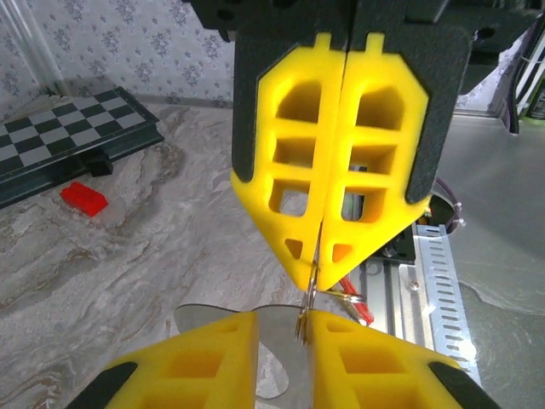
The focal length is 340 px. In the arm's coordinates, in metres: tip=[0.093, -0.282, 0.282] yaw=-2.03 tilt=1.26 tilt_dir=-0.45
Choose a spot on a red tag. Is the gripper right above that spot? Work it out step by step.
Red tag: at (362, 311)
Where the gripper would land: below the picture
Gap right in the picture ≈ 0.086 m
Gap up in the picture ≈ 0.149 m
Picture right, in the arm's axes = (cos(yaw), sin(yaw)) = (cos(-2.03), sin(-2.03)) = (-0.443, -0.896)
Picture up, in the arm's axes = (-sin(yaw), cos(yaw)) = (0.896, -0.443)
Move = gap right × picture right + gap up × picture up = 0.086 × (-0.443, -0.896) + 0.149 × (0.896, -0.443) = (0.095, -0.143) m
New position = tip + move = (0.093, -0.282) + (0.095, -0.143) = (0.188, -0.425) m
Length of the move = √(0.095² + (-0.143)²) = 0.172 m
Lined up (within 0.02 m)? 0.172 ≥ 0.02, so no
